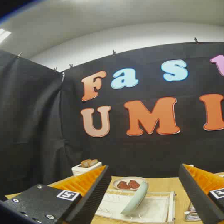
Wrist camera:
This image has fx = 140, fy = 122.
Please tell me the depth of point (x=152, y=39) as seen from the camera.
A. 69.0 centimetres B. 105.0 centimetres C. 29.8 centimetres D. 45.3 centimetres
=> B.
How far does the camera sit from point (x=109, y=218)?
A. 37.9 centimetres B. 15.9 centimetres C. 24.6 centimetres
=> A.
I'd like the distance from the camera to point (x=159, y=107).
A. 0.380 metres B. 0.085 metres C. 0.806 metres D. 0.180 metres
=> C.
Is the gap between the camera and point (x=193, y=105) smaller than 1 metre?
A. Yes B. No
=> A.
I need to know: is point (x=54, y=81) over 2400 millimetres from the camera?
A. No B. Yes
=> A.
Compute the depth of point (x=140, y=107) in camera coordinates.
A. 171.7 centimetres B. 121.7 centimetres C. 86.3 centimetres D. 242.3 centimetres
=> C.
